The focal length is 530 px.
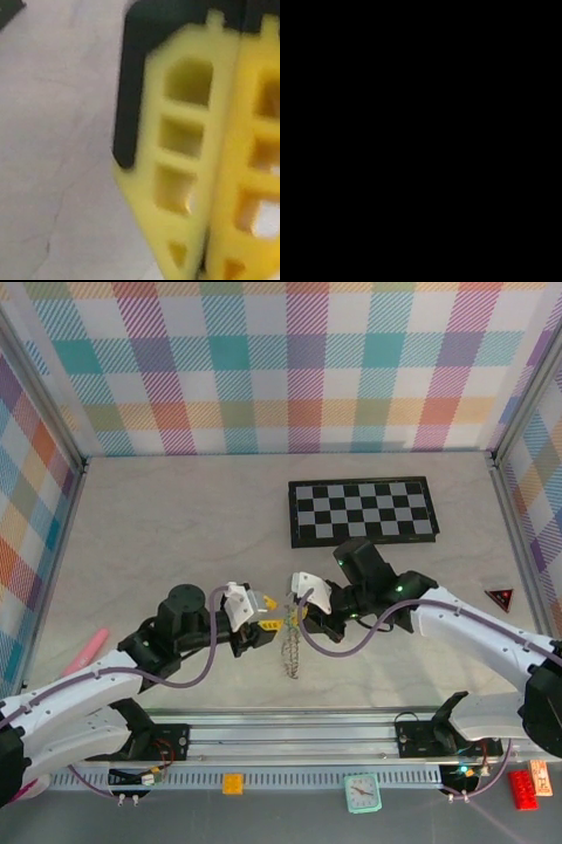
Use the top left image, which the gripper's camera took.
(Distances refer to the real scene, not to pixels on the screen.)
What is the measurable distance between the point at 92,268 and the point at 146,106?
21.5cm

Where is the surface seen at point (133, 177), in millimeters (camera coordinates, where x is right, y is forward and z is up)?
(-1, 117, -8)

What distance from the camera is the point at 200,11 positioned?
0.352ft

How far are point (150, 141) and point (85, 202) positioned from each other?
0.787 ft

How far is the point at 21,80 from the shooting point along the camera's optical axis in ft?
1.475

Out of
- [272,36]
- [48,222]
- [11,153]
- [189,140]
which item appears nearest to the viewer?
[272,36]

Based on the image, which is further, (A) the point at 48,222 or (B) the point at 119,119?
(A) the point at 48,222

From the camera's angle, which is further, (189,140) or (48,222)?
(48,222)

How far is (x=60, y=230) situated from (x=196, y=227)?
230 millimetres

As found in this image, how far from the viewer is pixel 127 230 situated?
0.330m

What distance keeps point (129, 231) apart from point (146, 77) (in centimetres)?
22.7

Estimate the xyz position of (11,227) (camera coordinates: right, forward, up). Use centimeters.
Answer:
(-8.1, 33.4, -5.5)

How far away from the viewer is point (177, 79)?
0.113 m

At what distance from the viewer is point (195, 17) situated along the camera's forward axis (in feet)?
0.352

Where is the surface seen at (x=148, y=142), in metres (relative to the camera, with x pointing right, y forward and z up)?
(0.002, 0.114, -0.001)

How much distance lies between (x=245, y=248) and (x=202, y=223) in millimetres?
10

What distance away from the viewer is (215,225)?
11.1cm

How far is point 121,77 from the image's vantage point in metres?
0.115

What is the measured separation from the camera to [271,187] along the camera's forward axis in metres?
0.105

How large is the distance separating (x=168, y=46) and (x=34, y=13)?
45.0cm

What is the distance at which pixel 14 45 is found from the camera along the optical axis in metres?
0.490

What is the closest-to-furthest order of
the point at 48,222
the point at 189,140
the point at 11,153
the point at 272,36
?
the point at 272,36, the point at 189,140, the point at 48,222, the point at 11,153
